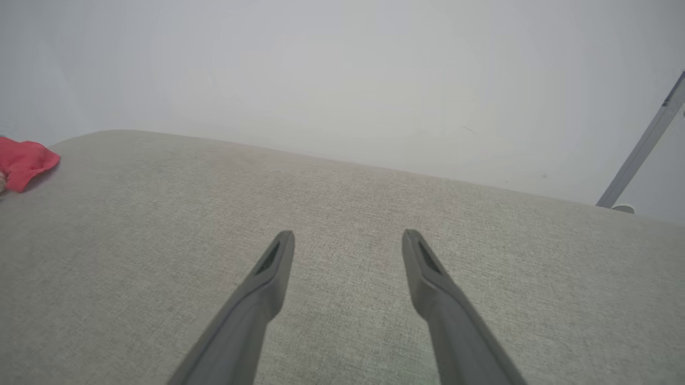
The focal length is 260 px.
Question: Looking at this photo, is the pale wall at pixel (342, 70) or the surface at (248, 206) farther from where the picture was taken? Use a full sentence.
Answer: Of the pale wall at pixel (342, 70) and the surface at (248, 206), the camera is farther from the pale wall at pixel (342, 70).

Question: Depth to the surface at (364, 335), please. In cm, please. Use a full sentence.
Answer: Relative to the camera, the surface at (364, 335) sits at a depth of 17.2 centimeters.

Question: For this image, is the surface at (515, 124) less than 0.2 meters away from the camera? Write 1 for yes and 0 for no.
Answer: 0

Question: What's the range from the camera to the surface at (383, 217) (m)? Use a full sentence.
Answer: The range from the camera to the surface at (383, 217) is 0.267 meters.

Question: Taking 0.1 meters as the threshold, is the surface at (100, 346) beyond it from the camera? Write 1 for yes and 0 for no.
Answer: 1

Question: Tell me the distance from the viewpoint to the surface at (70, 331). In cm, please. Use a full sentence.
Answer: In camera coordinates, the surface at (70, 331) has a depth of 17.5 centimeters.

